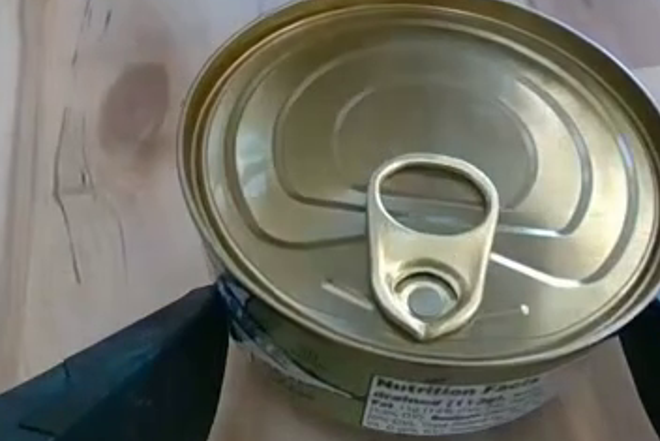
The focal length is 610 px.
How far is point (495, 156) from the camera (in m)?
0.105
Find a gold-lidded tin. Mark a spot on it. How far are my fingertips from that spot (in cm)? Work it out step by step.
Where the fingertips would meet: pixel (436, 312), depth ≈ 10.9 cm
Gold-lidded tin: pixel (420, 289), depth ≈ 8.8 cm
Ahead = object depth - fingertip depth = 8.8 - 10.9 = -2.1 cm
Right of the fingertips ≈ -0.4 cm
Down from the fingertips ≈ -0.7 cm
Distance = √(ahead² + right² + down²) = √((-2.1)² + (-0.4)² + (-0.7)²) = 2.2 cm
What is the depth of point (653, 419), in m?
0.097
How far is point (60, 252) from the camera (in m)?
0.132
